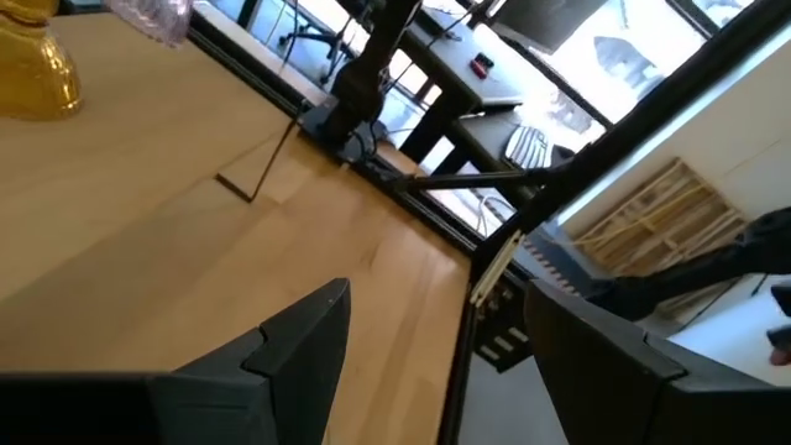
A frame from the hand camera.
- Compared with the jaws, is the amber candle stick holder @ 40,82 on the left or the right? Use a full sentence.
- For alignment with the amber candle stick holder @ 40,82, the direction of travel is left.
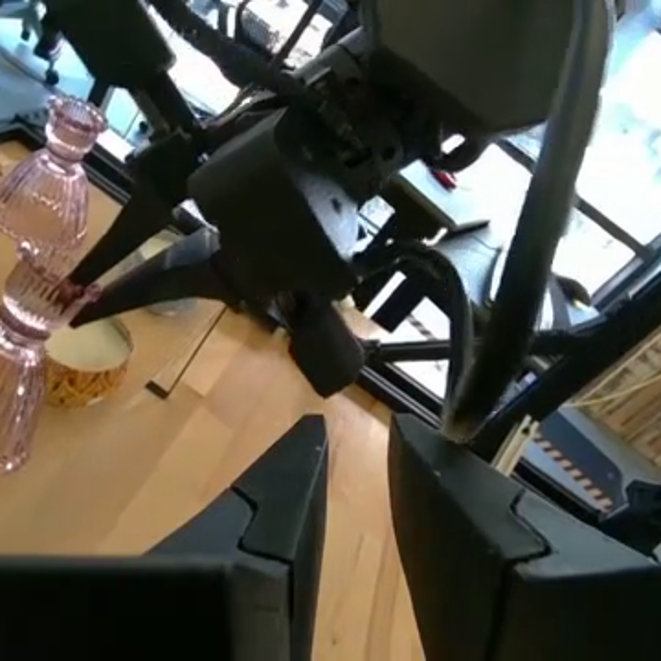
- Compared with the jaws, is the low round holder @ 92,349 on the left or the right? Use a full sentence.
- For alignment with the low round holder @ 92,349, the direction of travel is left.
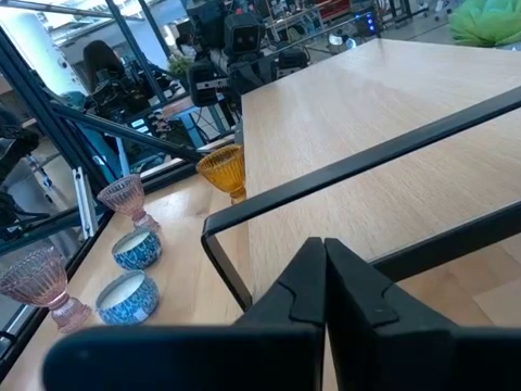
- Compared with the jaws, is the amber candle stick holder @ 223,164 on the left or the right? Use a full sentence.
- For alignment with the amber candle stick holder @ 223,164, the direction of travel is left.
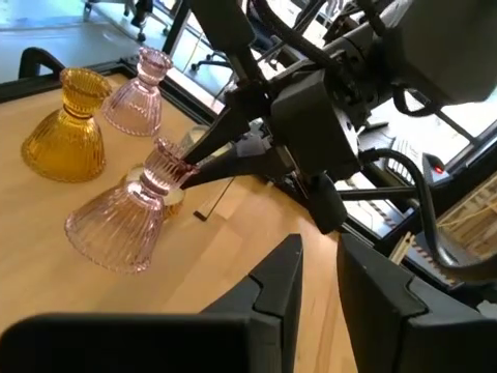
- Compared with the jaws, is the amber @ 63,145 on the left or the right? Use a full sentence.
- For alignment with the amber @ 63,145, the direction of travel is left.
